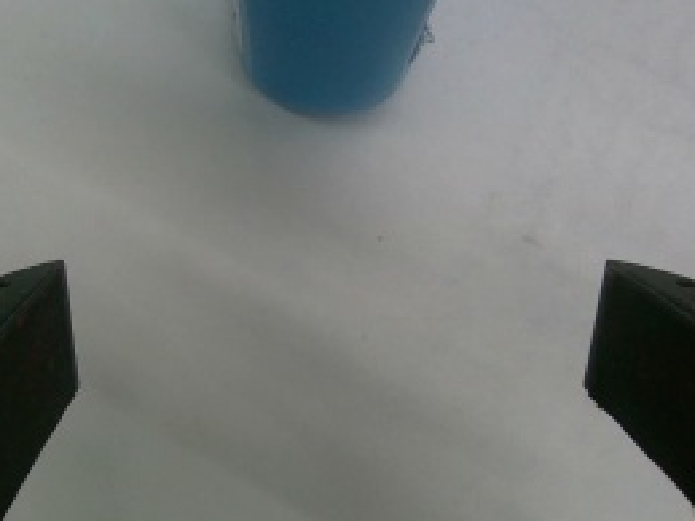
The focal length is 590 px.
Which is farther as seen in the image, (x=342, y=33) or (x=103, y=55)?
(x=103, y=55)

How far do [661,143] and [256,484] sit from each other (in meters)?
0.14

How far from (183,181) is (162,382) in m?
0.05

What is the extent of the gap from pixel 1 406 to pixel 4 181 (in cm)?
9.8

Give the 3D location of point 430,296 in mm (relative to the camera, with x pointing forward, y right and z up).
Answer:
(152, 21, -9)

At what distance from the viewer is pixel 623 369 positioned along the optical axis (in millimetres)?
94

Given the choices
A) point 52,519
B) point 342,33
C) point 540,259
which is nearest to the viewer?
point 342,33

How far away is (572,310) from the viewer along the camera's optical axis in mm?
156

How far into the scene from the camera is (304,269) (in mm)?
149

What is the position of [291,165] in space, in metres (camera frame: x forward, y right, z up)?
(0.153, -0.015, 0.025)

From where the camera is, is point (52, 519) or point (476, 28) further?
point (476, 28)

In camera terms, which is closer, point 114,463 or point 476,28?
point 114,463

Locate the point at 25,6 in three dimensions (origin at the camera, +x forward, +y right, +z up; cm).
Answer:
(15.0, -8.9, 7.0)

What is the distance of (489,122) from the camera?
161 mm

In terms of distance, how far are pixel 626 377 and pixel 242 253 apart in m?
0.09

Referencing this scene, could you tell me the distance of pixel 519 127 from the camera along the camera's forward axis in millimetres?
161

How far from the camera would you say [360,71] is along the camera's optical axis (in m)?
0.13

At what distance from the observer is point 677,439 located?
0.276 feet

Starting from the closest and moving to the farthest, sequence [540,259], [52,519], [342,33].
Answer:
[342,33] → [52,519] → [540,259]

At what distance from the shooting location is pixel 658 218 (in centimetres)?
16.2

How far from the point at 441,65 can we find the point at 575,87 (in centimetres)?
3.7

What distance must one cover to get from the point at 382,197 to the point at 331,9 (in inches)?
2.38

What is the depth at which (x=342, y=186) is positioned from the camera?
15.3 centimetres
